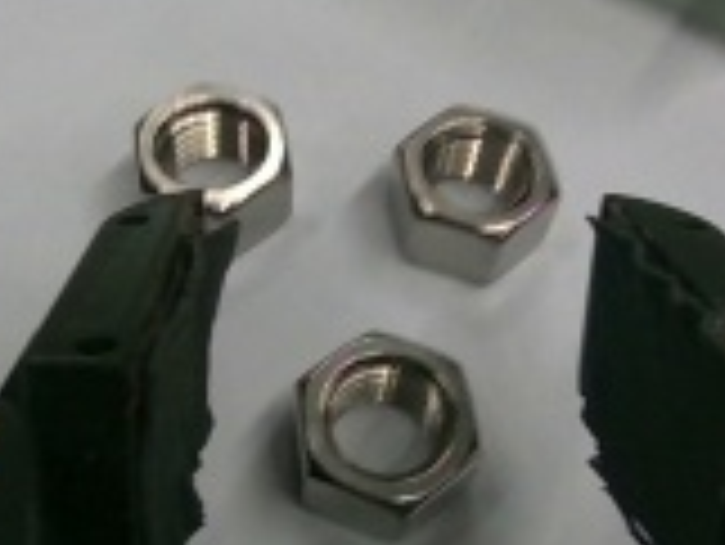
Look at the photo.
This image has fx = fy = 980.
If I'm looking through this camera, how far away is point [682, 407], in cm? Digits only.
8.1
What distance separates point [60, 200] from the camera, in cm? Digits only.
14.0
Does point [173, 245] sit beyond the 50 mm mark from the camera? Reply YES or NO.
YES.
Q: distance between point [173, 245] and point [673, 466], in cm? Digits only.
4.7
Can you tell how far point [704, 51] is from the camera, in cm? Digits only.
16.4
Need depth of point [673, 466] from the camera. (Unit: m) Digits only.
0.083
